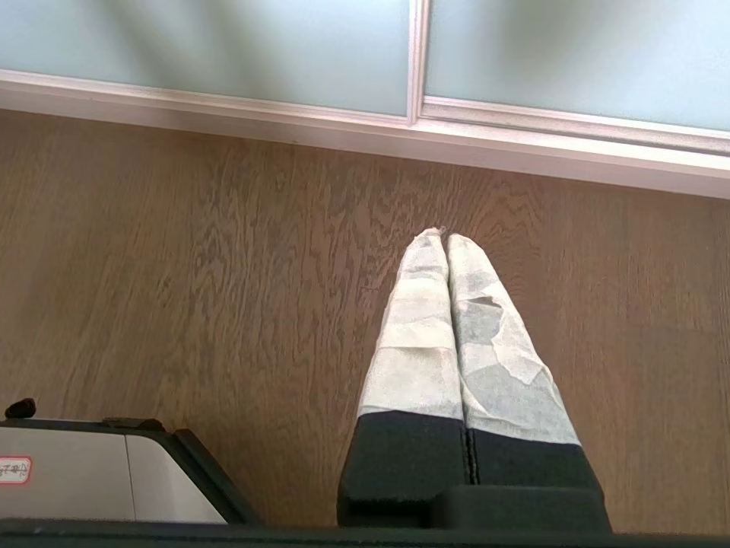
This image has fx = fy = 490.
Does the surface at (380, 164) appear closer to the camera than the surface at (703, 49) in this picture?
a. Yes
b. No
b. No
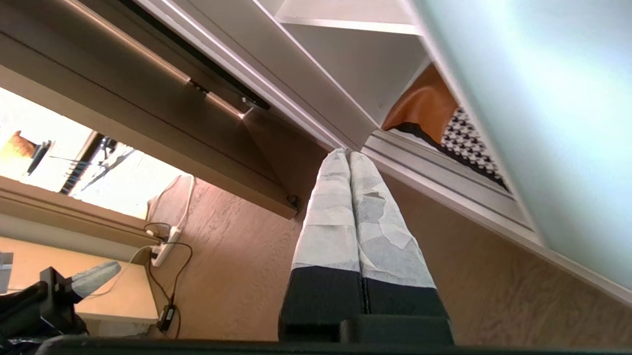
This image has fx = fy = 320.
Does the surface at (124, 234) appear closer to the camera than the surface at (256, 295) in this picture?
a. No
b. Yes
a. No
